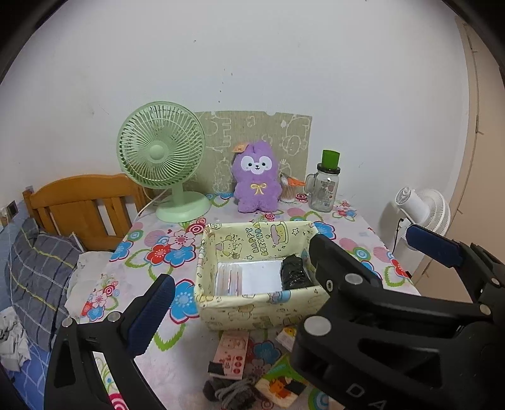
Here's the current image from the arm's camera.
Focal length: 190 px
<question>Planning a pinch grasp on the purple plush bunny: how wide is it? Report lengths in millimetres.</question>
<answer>125 mm.</answer>
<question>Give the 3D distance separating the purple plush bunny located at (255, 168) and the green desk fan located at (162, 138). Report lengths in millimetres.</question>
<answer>279 mm.</answer>
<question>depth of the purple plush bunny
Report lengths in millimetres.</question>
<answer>550 mm.</answer>
